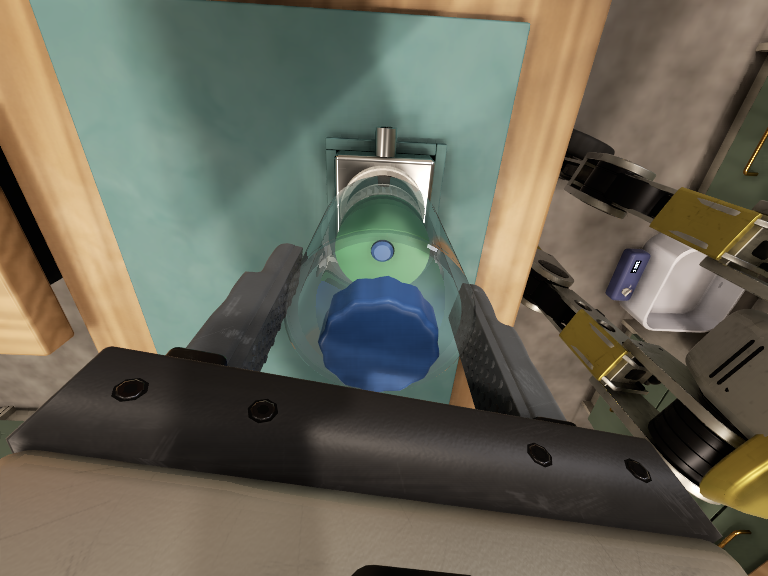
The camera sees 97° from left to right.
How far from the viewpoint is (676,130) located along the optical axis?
1047 millimetres

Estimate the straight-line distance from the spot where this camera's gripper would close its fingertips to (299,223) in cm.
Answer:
15.9

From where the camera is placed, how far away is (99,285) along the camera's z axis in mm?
329

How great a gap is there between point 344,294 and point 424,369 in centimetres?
3.7

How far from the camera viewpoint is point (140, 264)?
0.999 ft

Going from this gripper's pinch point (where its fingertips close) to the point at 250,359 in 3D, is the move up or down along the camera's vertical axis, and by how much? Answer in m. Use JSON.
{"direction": "down", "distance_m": 0.020}

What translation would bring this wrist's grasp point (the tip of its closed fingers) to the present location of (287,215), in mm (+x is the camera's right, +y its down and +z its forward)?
(-79, -59, 130)

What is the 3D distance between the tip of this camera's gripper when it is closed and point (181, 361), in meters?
0.099

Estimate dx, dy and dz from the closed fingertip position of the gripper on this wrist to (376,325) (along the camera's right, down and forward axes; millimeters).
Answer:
(-1, 14, -46)

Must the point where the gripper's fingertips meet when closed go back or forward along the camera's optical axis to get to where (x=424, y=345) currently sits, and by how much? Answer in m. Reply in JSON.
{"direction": "back", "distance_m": 0.042}

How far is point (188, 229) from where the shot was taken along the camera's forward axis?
11.35 inches

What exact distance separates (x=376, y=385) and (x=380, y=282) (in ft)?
0.122

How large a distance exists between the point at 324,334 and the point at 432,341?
0.115ft

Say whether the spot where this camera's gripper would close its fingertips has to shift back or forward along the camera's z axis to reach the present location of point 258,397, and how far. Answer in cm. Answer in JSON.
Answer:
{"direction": "back", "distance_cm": 9.4}

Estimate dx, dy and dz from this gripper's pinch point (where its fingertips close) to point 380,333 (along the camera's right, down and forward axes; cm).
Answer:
(0.1, 1.6, -4.4)

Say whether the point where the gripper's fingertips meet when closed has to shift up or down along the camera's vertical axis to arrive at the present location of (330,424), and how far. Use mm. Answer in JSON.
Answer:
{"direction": "down", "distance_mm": 25}

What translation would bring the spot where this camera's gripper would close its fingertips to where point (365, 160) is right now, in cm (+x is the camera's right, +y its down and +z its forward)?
(-1.1, -8.7, 8.4)

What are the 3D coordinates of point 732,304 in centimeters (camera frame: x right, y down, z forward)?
(122.7, 5.8, 119.2)

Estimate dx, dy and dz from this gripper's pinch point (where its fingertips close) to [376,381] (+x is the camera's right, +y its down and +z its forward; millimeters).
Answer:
(-1, 35, -34)

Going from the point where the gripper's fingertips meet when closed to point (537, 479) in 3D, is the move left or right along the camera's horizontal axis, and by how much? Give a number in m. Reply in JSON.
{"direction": "right", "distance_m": 0.028}
